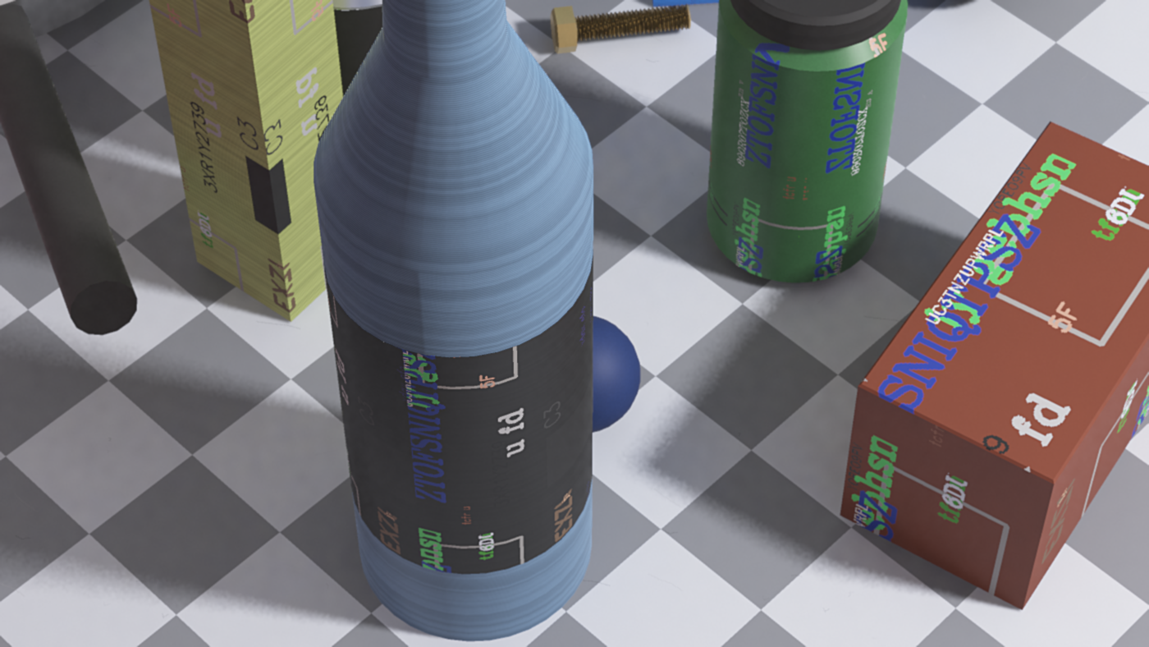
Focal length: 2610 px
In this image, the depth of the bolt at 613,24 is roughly 985 mm.
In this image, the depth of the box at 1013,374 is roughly 805 mm.
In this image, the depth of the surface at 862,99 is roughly 846 mm.
